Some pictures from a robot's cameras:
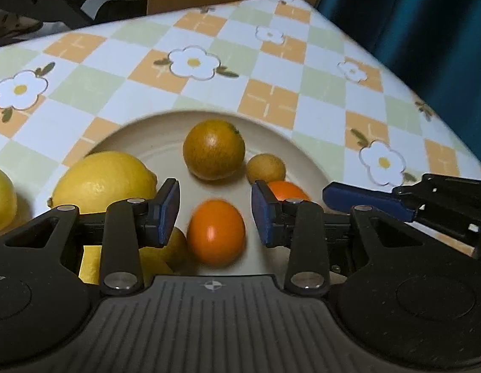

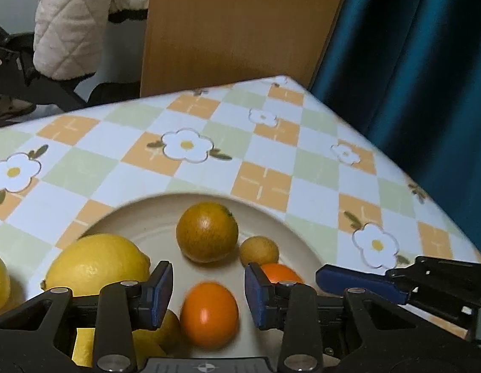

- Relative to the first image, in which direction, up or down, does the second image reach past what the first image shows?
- up
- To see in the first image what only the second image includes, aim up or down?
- up
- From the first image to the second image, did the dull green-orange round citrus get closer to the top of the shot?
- no
